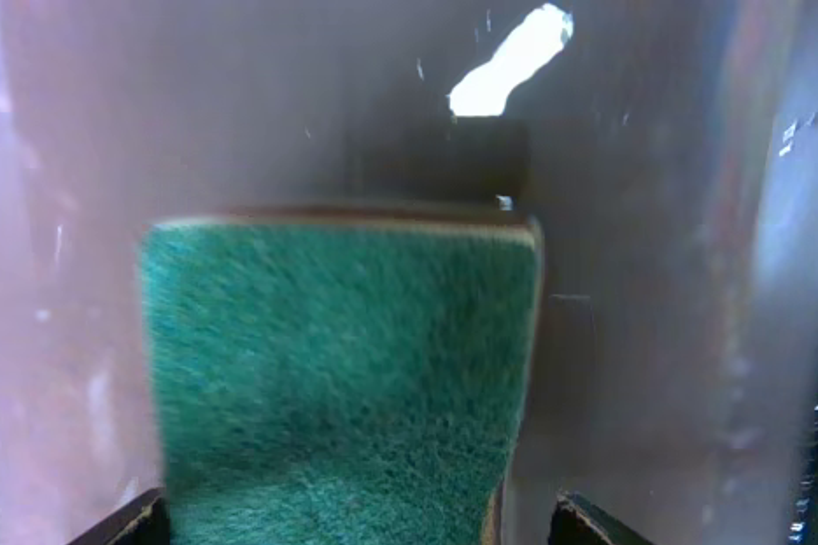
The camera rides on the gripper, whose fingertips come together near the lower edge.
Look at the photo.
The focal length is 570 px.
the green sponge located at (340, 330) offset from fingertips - 0.3 centimetres left; 3.7 centimetres up; 0.2 centimetres back
